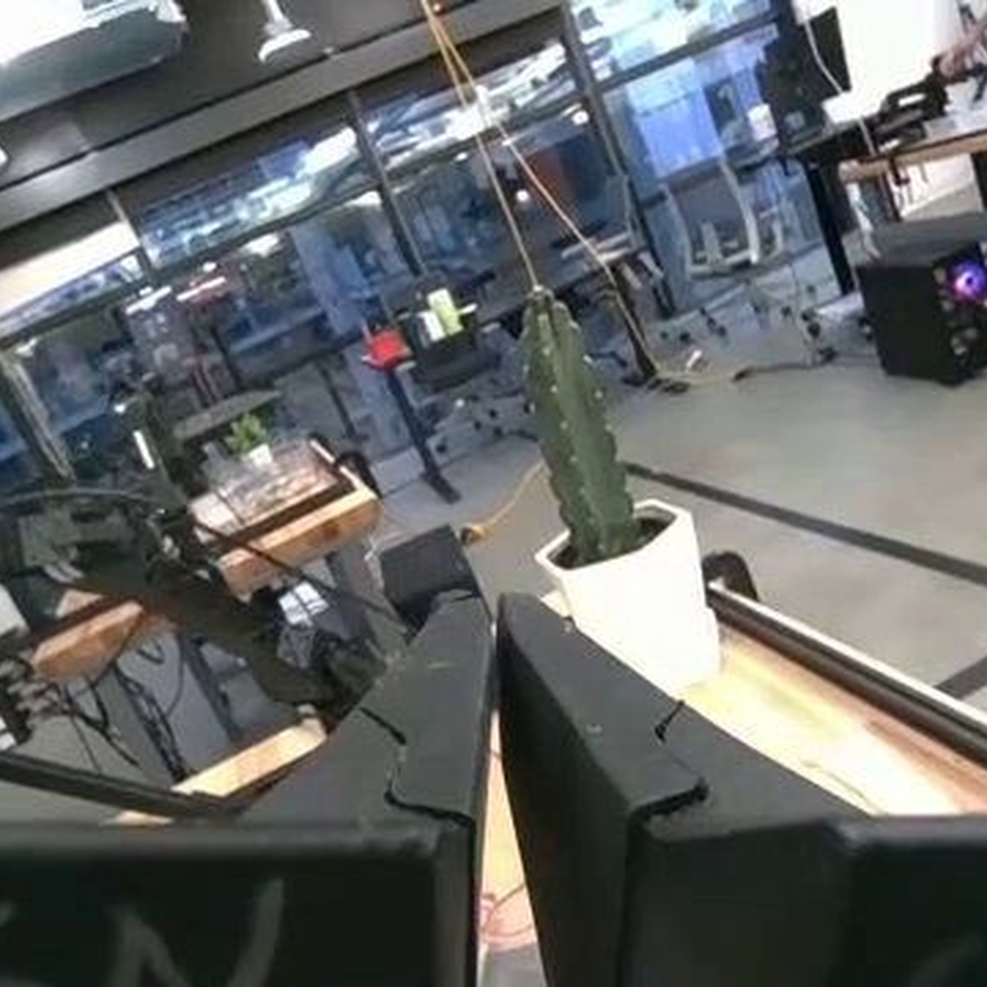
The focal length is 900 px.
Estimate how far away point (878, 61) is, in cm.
376.1
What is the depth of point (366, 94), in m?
4.80
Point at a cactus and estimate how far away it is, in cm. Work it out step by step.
Location: (577, 440)
Endpoints: (535, 293), (608, 557)
Size in pixels = √((608 − 535)² + (557 − 293)²) = 274 px
Actual size ≈ 23.8 cm
Depth = focal length × actual size / size in pixels = 900 × 23.8 / 274 = 78.2 cm
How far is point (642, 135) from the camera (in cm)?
497.4
